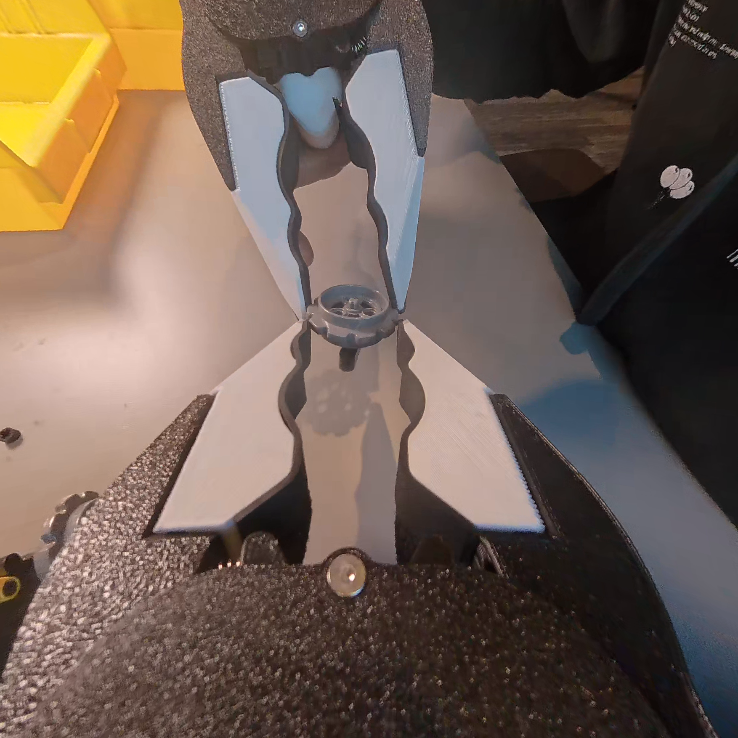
Check whether the spot at (x=232, y=141) lies at a greater depth than the pale table near (x=84, y=306). Answer: No.
The spot at (x=673, y=532) vs the spot at (x=507, y=30), which is nearer the lens? Answer: The spot at (x=673, y=532).
Give me the direct distance from the spot at (x=79, y=176) to the spot at (x=32, y=488). Answer: 9.4 in.
Of the spot at (x=32, y=488) and the spot at (x=564, y=211), which lies nearer to the camera? Answer: The spot at (x=32, y=488).
